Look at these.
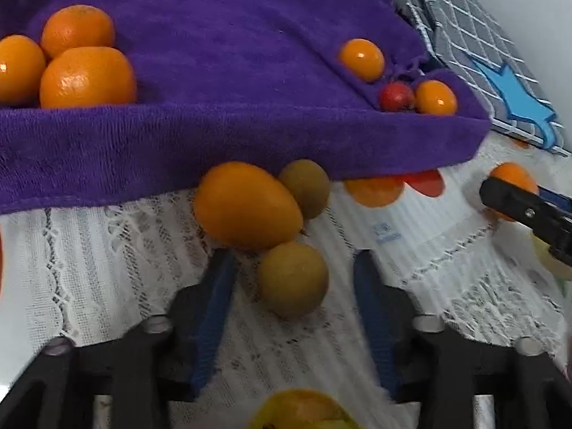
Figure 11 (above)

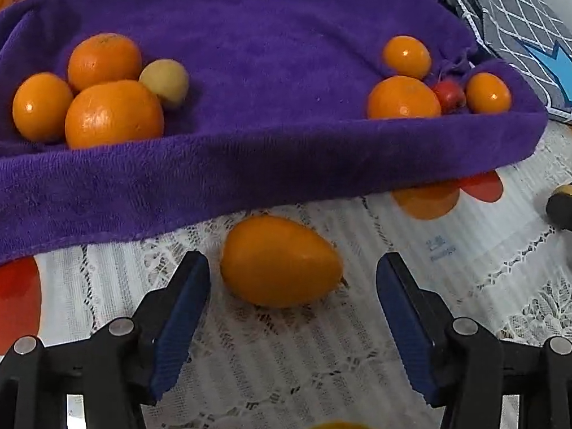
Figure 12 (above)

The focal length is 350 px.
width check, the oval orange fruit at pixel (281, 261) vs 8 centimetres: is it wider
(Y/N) N
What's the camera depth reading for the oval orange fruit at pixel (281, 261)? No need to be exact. about 11 centimetres
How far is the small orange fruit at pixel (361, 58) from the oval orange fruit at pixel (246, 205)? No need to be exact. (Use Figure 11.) about 16 centimetres
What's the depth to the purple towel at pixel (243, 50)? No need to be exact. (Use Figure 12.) about 22 centimetres
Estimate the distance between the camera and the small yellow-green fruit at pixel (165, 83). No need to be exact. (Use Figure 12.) about 15 centimetres
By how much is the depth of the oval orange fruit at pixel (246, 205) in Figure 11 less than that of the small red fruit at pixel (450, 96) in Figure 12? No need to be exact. 7 centimetres
